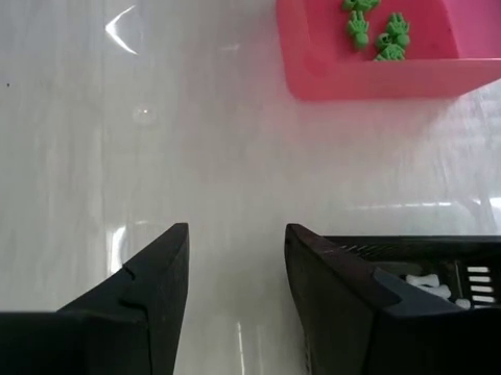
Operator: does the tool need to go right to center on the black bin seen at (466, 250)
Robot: yes
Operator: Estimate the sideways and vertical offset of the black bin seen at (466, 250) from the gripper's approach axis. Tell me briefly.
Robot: Move 163 millimeters to the right and 66 millimeters down.
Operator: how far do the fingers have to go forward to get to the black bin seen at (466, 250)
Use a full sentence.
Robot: The axial distance from the jaws to the black bin seen at (466, 250) is 107 millimeters.
